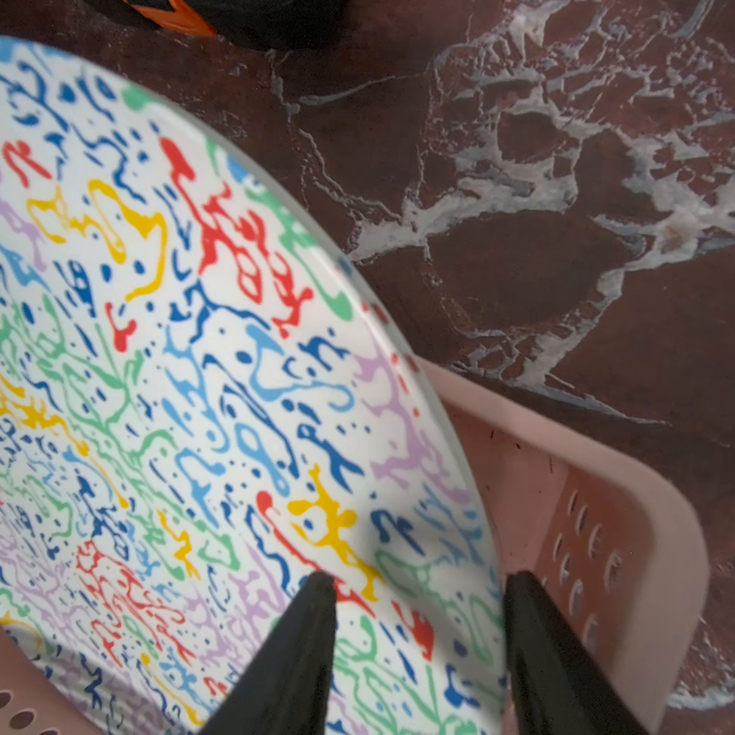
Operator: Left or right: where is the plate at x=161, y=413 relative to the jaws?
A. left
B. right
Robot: A
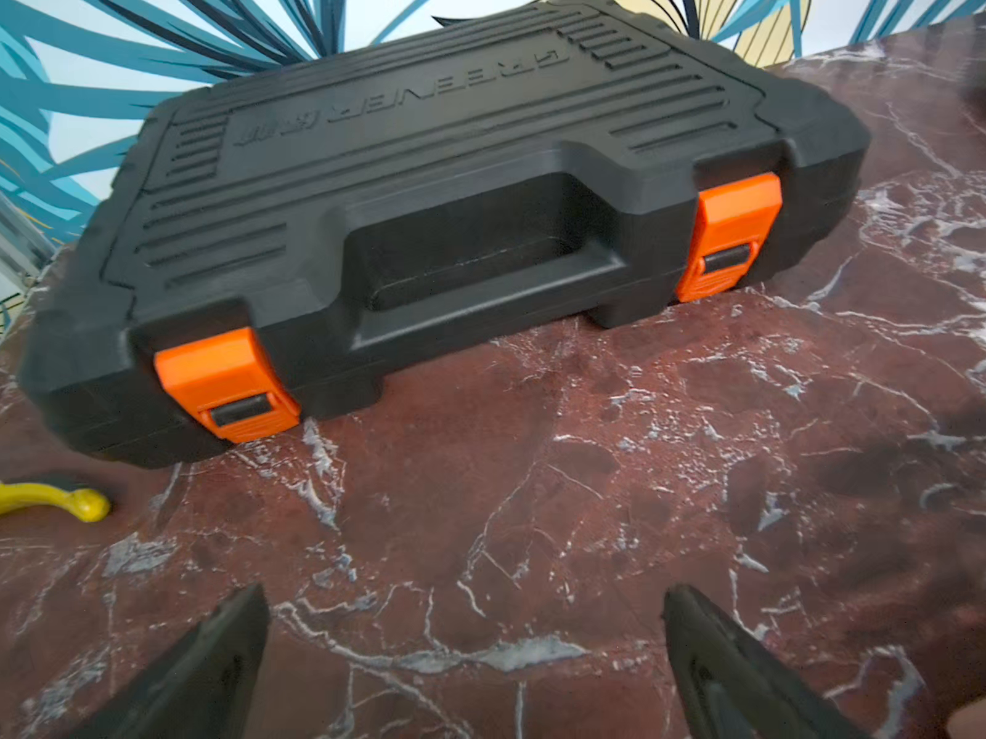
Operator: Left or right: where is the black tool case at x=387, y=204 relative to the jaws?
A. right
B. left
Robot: B
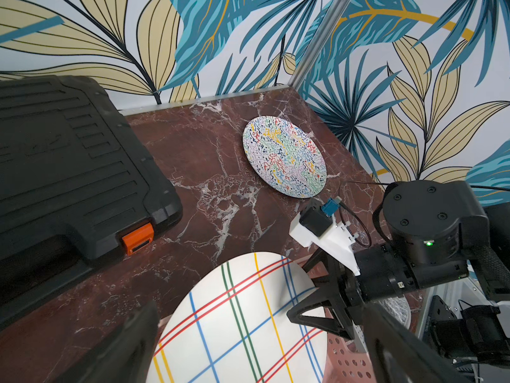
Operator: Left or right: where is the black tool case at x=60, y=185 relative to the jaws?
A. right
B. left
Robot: B
